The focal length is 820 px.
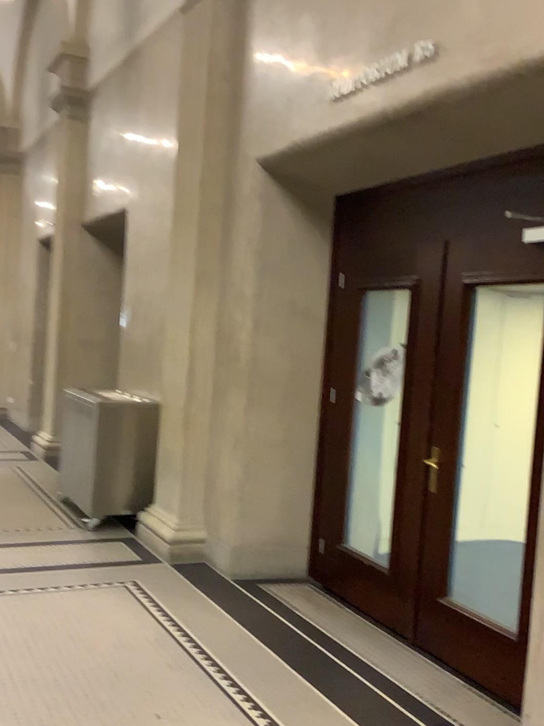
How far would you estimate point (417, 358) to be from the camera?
4492 millimetres

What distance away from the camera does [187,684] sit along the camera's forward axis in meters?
3.67

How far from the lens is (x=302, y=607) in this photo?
4.83 meters

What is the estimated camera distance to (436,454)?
4.31 m

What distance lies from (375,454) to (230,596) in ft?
4.06

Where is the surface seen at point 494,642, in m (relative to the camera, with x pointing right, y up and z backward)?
(1.08, -1.35, -3.91)

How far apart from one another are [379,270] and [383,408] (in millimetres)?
834

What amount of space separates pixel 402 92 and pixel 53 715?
313cm

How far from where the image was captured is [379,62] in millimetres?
4090

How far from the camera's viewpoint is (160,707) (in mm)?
3423

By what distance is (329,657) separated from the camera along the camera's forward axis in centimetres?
409

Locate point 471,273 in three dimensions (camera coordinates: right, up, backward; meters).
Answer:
(1.02, 0.46, -4.17)

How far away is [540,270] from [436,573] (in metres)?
1.69

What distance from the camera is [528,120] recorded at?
11.6 ft

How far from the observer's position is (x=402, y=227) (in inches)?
188

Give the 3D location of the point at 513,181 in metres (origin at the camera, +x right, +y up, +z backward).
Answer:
(1.17, 0.87, -3.94)
